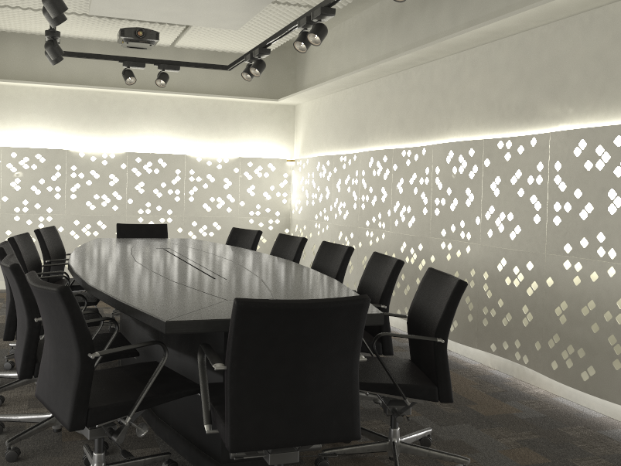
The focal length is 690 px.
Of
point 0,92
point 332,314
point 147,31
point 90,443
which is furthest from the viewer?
point 0,92

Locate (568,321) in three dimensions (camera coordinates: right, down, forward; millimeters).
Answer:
(1320, 454, 3571)

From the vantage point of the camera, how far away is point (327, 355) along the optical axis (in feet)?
6.71

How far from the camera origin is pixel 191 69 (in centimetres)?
725

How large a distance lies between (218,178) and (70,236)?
1620 mm

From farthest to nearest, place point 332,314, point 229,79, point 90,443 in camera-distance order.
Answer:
1. point 229,79
2. point 90,443
3. point 332,314

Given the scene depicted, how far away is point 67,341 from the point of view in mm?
2115

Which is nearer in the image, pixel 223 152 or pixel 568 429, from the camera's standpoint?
pixel 568 429

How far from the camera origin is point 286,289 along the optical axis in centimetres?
280

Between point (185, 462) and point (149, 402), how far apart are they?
21.9 inches

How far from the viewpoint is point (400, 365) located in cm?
274

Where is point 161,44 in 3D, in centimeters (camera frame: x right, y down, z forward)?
(-150, -190, 679)

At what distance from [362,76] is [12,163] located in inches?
137

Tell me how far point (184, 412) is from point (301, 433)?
83cm

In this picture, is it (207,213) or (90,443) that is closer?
(90,443)

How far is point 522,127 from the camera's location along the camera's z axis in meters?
4.01

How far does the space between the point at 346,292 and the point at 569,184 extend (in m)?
1.50

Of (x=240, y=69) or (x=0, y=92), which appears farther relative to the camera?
(x=240, y=69)

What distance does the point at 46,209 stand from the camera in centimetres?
671

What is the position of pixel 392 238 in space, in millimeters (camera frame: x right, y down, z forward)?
(636, 41, 5357)

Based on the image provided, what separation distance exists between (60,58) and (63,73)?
92.4 inches

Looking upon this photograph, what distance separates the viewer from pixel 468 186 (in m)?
4.40

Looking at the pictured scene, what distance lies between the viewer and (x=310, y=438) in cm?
204
